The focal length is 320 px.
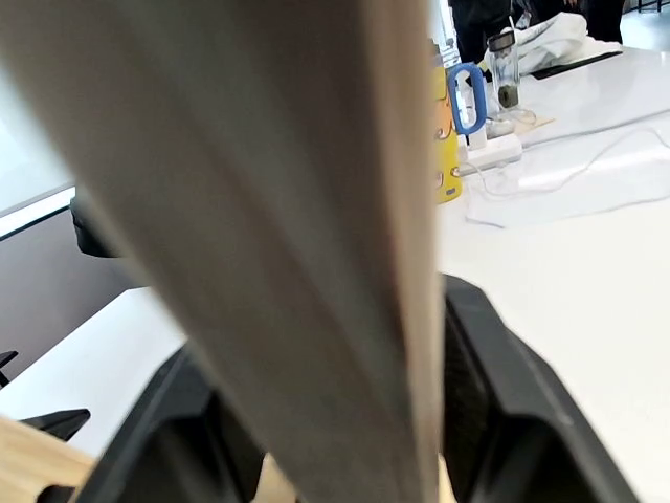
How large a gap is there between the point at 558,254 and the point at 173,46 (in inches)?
14.59

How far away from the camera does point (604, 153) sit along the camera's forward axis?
18.45 inches

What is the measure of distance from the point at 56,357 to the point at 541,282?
2.548 ft

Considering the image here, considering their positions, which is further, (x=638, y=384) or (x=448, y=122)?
(x=448, y=122)

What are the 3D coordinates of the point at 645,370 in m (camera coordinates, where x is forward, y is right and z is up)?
(0.202, 0.195, -0.067)

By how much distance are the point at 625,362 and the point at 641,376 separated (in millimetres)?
13

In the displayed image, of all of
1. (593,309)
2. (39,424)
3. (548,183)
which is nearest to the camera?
(39,424)

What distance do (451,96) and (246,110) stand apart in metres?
0.51

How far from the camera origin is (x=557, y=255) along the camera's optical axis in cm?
32.4

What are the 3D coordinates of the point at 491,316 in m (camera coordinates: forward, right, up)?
(0.065, 0.031, -0.011)

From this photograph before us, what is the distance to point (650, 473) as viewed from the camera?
15.8 cm

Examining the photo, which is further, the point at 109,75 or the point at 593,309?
the point at 593,309

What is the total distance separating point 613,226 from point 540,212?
85mm

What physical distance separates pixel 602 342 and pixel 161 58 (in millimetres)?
295

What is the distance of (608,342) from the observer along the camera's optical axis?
0.747 feet

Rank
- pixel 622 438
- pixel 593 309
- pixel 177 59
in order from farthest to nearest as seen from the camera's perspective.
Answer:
pixel 593 309, pixel 622 438, pixel 177 59

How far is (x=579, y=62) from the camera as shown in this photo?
3.377 ft

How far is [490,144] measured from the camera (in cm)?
60.9

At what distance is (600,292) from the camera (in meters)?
0.27

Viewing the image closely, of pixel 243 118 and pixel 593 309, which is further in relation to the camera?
pixel 593 309

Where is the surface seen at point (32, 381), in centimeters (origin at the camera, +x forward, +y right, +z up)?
(52.7, -51.6, -19.4)

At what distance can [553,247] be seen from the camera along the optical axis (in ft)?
1.10

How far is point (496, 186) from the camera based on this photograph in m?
0.51
